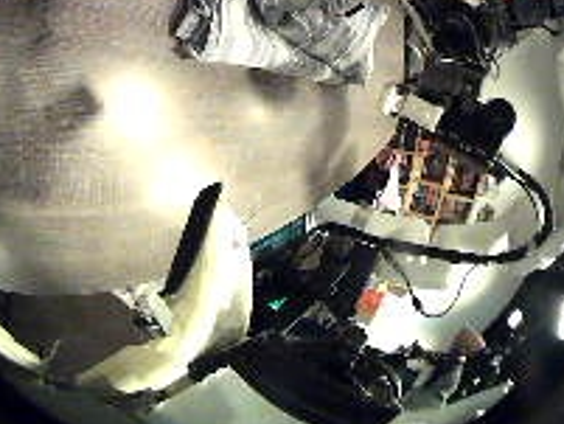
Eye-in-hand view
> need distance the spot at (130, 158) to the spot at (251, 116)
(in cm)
14.2
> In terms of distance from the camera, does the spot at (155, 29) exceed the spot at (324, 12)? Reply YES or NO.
NO.
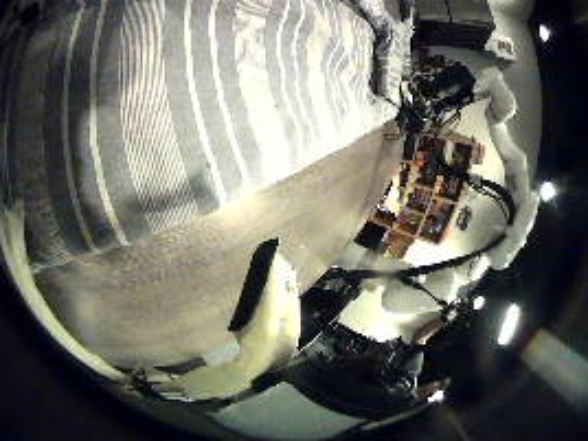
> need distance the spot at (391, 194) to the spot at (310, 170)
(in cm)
173.7
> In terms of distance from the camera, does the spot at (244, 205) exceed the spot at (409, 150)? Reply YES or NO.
NO.
